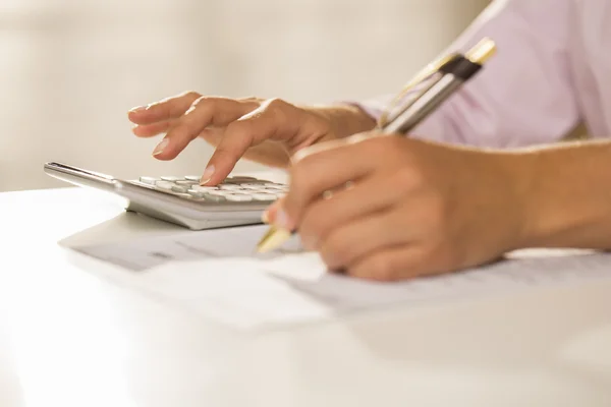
camera depth of the pen: 516 millimeters.
excess range of the calculator at (182, 196) relative to the spot at pixel (501, 342): 168 millimeters.
distance from camera to the spot at pixel (517, 342): 443 millimeters.
the spot at pixel (469, 322) depth: 443 millimeters.
the spot at pixel (44, 300) depth value: 499 millimeters.
the calculator at (182, 196) / the pen at (415, 109) distance: 145 millimeters.
real distance the spot at pixel (469, 322) to the spot at pixel (44, 300): 172 millimeters.
